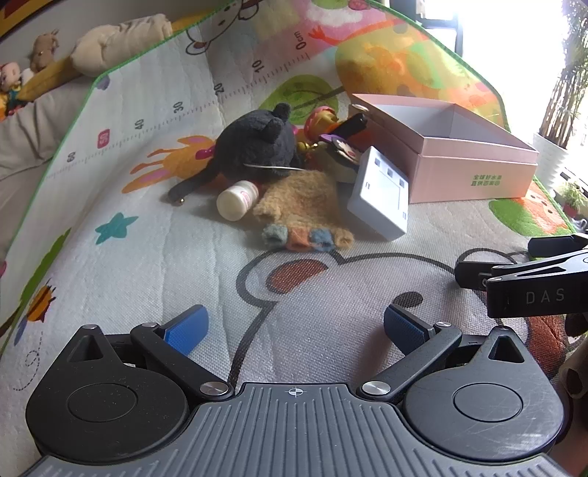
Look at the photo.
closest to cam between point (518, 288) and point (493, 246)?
point (518, 288)
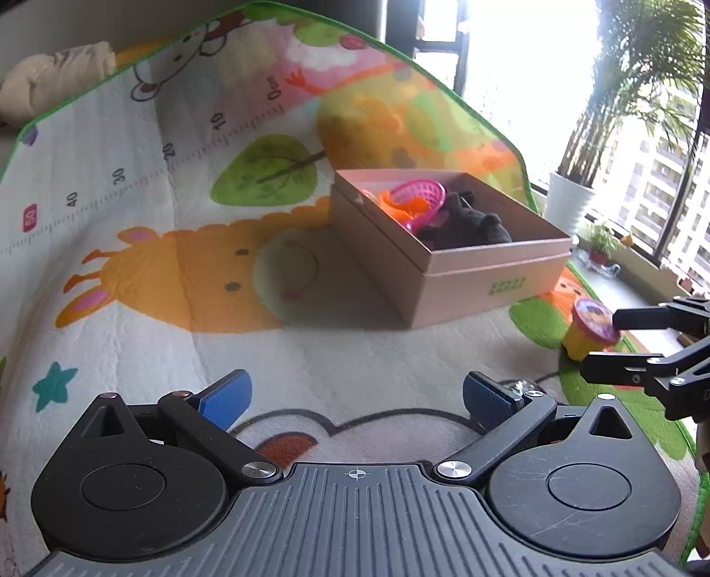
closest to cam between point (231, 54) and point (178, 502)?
point (178, 502)
